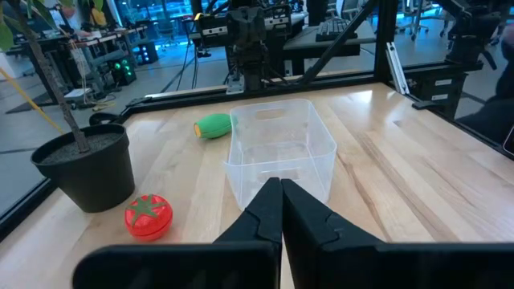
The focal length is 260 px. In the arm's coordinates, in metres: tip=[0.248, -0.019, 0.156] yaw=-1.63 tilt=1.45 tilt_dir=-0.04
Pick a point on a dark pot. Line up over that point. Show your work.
Dark pot: pixel (93, 177)
Spot straight below the gripper: below the image
Error right in the image ≈ -0.245 m
Error up in the image ≈ 0.198 m
Image right, in the arm's axes = (cos(yaw), sin(yaw)) = (cos(-1.63), sin(-1.63)) = (-0.059, -0.998)
Image up, in the arm's axes = (-sin(yaw), cos(yaw)) = (0.998, -0.059)
Move = error right × image right + error up × image up = -0.245 × (-0.059, -0.998) + 0.198 × (0.998, -0.059) = (0.212, 0.233) m
Target = tip + move = (0.248, -0.019) + (0.212, 0.233) = (0.460, 0.214) m
Distance to move = √(0.212² + 0.233²) = 0.315 m
Lined up before moving (within 0.02 m)? 0.315 ≥ 0.02, so no
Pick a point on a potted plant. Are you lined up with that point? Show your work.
Potted plant: pixel (83, 159)
Spot straight below the gripper: below the image
Error right in the image ≈ -0.242 m
Error up in the image ≈ 0.191 m
Image right, in the arm's axes = (cos(yaw), sin(yaw)) = (cos(-1.63), sin(-1.63)) = (-0.059, -0.998)
Image up, in the arm's axes = (-sin(yaw), cos(yaw)) = (0.998, -0.059)
Move = error right × image right + error up × image up = -0.242 × (-0.059, -0.998) + 0.191 × (0.998, -0.059) = (0.205, 0.230) m
Target = tip + move = (0.248, -0.019) + (0.205, 0.230) = (0.453, 0.211) m
Distance to move = √(0.205² + 0.230²) = 0.308 m
Lined up (within 0.02 m)? 0.308 ≥ 0.02, so no
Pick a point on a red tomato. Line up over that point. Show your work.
Red tomato: pixel (148, 212)
Spot straight below the gripper: below the image
Error right in the image ≈ -0.156 m
Error up in the image ≈ 0.147 m
Image right, in the arm's axes = (cos(yaw), sin(yaw)) = (cos(-1.63), sin(-1.63)) = (-0.059, -0.998)
Image up, in the arm's axes = (-sin(yaw), cos(yaw)) = (0.998, -0.059)
Move = error right × image right + error up × image up = -0.156 × (-0.059, -0.998) + 0.147 × (0.998, -0.059) = (0.156, 0.147) m
Target = tip + move = (0.248, -0.019) + (0.156, 0.147) = (0.404, 0.128) m
Distance to move = √(0.156² + 0.147²) = 0.214 m
Lined up before moving (within 0.02 m)? 0.214 ≥ 0.02, so no
